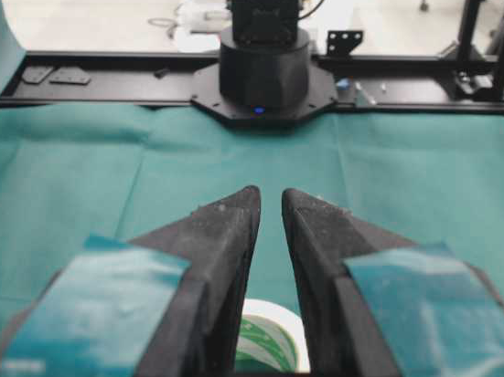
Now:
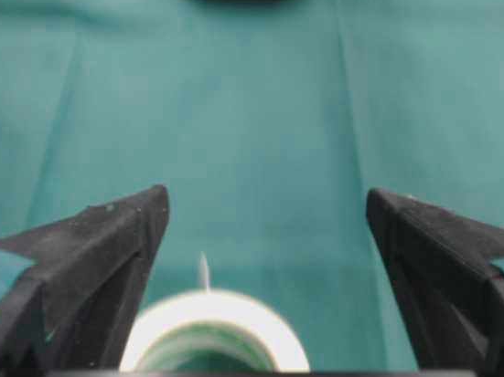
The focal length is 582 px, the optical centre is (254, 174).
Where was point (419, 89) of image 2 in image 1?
[403, 179]
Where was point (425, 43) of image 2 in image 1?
[406, 151]
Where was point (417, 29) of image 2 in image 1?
[399, 142]
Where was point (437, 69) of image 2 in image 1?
[417, 167]
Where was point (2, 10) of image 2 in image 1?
[79, 131]
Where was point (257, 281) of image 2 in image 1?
hidden
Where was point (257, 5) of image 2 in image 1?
[274, 128]
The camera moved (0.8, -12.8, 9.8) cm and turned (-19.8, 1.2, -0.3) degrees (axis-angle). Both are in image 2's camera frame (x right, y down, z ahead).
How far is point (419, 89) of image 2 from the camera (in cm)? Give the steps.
Same point in image 1: (403, 179)
Lens distortion: small
With the camera's turn undone = (403, 179) rotated by (19.8, -1.2, 0.3) degrees = (399, -29)
Shift in y = -29 - 89 = -118 px
Pixels from centre = -29 - 174 = -203 px
Depth = (focal length × move down - pixels from centre × move ahead) / shift = (582 × (-12.8) - (-203) × 9.8) / (-118) = (-7449.6 - (-1989.4)) / (-118) = -5460.2 / (-118) = 46.3 cm
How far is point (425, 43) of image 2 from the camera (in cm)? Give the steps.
Same point in image 1: (406, 151)
Lens distortion: small
With the camera's turn undone = (406, 151) rotated by (19.8, -1.2, 0.3) degrees = (405, -60)
Shift in y = -60 - 43 = -103 px
Pixels from centre = -60 - 174 = -234 px
Depth = (focal length × move down - pixels from centre × move ahead) / shift = (582 × (-12.8) - (-234) × 9.8) / (-103) = (-7449.6 - (-2293.2)) / (-103) = -5156.4 / (-103) = 50.1 cm
